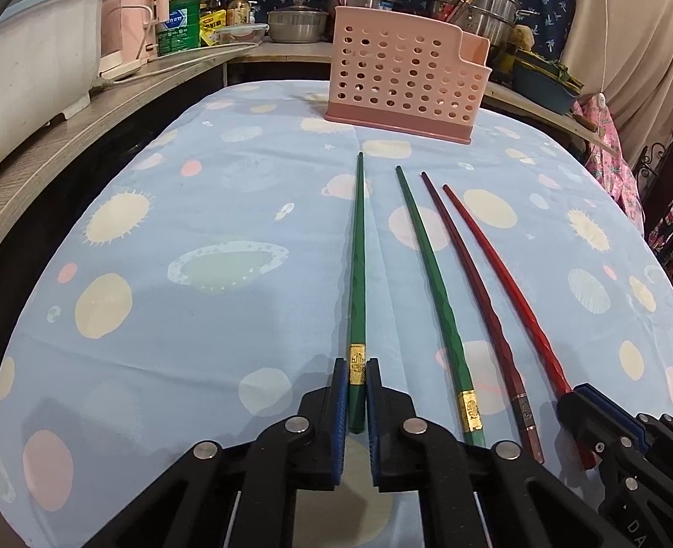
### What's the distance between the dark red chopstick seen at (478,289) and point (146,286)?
My estimate is 7.9 inches.

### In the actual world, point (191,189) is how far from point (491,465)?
That's roughly 10.0 inches.

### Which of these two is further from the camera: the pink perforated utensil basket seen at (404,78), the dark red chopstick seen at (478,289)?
The pink perforated utensil basket lies farther out.

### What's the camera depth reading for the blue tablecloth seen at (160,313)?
The blue tablecloth seen at (160,313) sits about 5.7 inches away.

